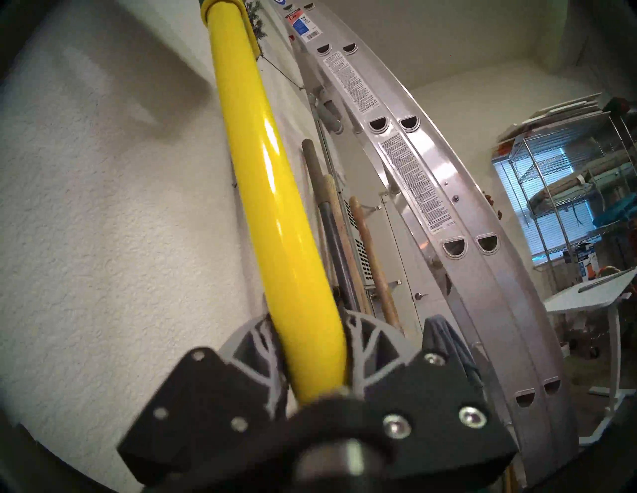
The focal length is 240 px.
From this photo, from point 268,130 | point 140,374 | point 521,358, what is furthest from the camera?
point 521,358

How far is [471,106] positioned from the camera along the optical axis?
243.1 centimetres

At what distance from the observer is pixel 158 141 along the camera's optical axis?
0.759ft

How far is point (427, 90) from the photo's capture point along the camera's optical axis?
8.724 ft

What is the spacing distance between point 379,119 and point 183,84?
0.39 m

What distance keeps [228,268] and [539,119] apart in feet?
8.45

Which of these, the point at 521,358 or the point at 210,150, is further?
the point at 521,358

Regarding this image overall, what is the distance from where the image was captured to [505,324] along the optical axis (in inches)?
14.96

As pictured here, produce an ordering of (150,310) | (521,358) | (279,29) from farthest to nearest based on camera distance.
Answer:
(279,29) > (521,358) > (150,310)

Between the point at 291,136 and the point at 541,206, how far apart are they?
2.42m

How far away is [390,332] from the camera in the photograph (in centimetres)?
9.3

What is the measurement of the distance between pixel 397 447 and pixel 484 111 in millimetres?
3343

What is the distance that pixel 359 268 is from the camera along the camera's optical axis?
57.4 centimetres

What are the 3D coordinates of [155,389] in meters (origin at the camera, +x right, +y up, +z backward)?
(-0.122, -0.109, -0.160)

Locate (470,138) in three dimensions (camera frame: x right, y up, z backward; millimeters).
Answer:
(1664, 1152, -2406)

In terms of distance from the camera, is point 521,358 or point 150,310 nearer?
point 150,310

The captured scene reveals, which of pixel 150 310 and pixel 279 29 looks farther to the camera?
pixel 279 29

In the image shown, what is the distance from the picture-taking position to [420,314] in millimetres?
2598

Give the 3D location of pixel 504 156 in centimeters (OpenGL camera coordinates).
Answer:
(188.9, 89.0, -217.6)

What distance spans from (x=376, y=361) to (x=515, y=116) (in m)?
3.36

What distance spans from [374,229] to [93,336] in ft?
9.52

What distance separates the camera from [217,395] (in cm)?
6.2

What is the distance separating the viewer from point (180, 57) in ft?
0.96
